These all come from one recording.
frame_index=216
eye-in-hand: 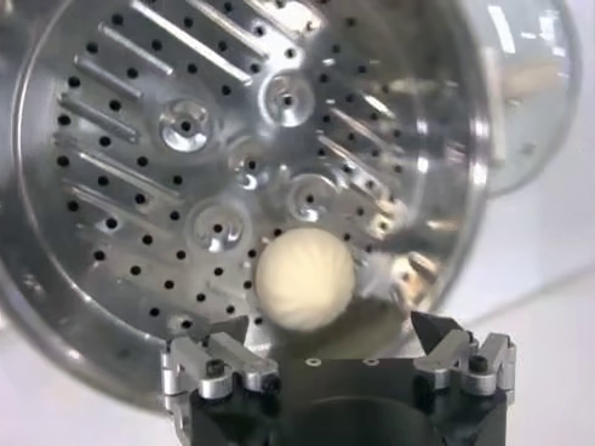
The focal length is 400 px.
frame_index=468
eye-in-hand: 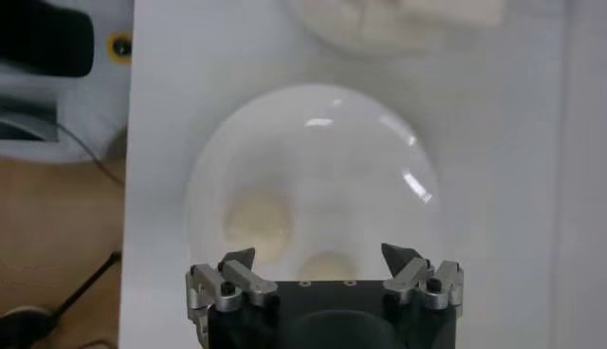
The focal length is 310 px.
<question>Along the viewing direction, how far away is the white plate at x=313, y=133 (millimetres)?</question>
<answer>The camera is 390 mm from the white plate at x=313, y=133.</answer>
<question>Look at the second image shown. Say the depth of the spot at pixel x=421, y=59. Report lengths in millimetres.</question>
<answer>It's roughly 421 mm from the lens.</answer>
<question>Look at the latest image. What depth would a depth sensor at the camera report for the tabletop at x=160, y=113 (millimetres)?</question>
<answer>Approximately 366 mm.</answer>
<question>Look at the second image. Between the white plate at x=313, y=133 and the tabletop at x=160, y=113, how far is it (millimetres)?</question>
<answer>That's roughly 183 mm.</answer>
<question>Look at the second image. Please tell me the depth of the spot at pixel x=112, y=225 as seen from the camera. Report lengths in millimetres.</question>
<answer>That's 1011 mm.</answer>
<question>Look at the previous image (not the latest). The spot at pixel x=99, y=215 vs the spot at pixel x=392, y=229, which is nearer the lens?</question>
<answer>the spot at pixel x=99, y=215</answer>
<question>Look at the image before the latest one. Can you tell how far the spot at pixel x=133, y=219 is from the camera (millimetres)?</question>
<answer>275 mm or so.</answer>
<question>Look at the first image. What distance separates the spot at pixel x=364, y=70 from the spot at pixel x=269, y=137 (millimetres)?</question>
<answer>approx 89 mm</answer>
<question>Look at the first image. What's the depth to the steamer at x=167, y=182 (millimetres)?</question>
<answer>276 mm or so.</answer>
